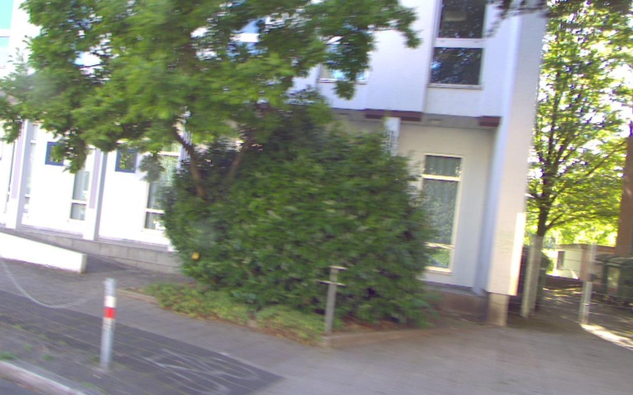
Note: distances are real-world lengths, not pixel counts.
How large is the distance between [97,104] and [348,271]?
406cm

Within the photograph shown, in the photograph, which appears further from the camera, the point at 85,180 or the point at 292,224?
the point at 85,180

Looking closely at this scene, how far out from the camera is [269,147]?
780 centimetres

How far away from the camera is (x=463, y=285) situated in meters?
12.4

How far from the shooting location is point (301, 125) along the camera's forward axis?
311 inches

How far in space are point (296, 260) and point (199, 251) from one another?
5.84ft

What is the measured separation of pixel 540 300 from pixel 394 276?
21.0 ft

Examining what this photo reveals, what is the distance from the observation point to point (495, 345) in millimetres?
8205

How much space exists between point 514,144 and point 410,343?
4604 mm

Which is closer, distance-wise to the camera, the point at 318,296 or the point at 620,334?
the point at 318,296

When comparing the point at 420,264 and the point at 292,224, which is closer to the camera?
the point at 292,224

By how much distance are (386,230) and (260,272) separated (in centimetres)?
203

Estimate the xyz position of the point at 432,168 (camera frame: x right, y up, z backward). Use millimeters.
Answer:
(2767, 667, -12955)

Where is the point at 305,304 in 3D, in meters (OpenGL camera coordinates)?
(-0.17, -1.52, -7.51)

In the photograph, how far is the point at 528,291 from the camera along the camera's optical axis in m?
11.4

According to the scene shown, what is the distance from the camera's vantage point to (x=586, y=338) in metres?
9.82

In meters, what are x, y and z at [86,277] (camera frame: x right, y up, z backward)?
(-4.71, -1.56, -10.09)

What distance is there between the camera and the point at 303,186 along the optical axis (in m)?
7.32

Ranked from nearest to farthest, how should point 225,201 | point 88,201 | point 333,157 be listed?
point 333,157
point 225,201
point 88,201

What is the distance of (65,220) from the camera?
1432cm

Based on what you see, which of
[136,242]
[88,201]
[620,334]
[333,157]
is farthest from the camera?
[136,242]

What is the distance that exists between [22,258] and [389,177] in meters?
8.37

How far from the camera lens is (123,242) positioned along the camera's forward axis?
547 inches
